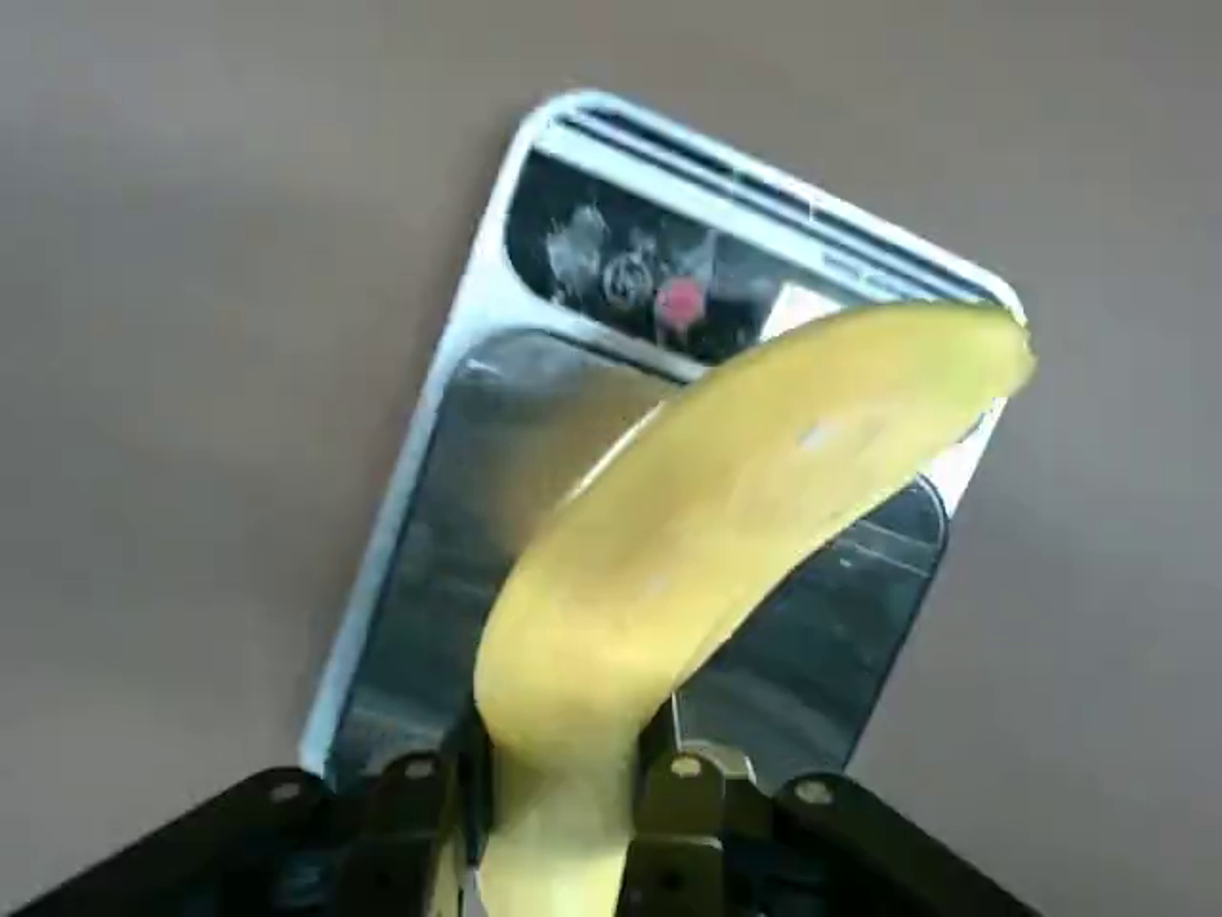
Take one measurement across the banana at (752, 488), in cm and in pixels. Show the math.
Actual size ≈ 11.2 cm
Endpoints: (495, 822), (896, 304)
Size in the image = √((896 - 495)² + (822 - 304)²) = 655 px
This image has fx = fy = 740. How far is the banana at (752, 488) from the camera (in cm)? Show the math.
Distance from the camera = focal length · actual size / size in the image = 740 · 11.2 / 655 = 12.7 cm
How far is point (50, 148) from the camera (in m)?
0.178
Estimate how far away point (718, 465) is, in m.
0.117
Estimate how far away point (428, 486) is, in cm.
20.0
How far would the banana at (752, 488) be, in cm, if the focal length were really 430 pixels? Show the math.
Distance from the camera = focal length · actual size / size in the image = 430 · 11.2 / 655 = 7.4 cm
